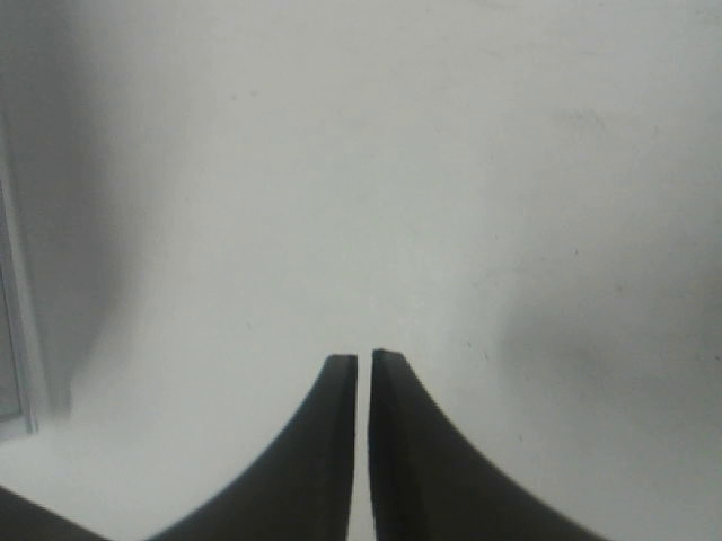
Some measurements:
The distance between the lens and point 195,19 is 26cm.
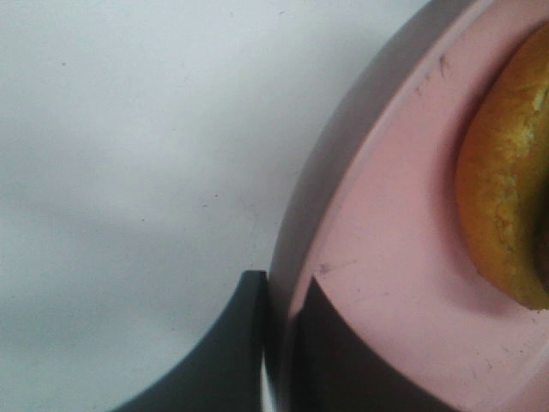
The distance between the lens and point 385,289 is 12cm.
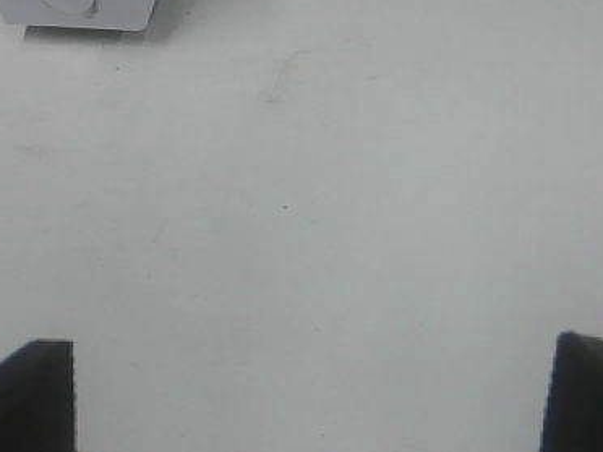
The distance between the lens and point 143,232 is 44cm.
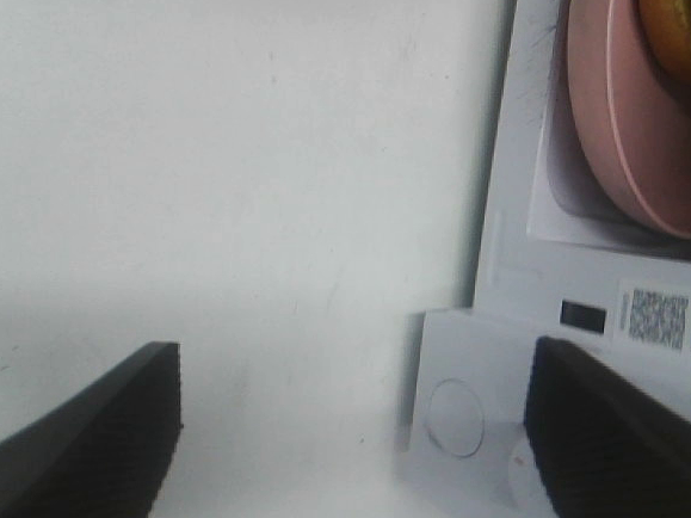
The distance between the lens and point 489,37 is 33cm.
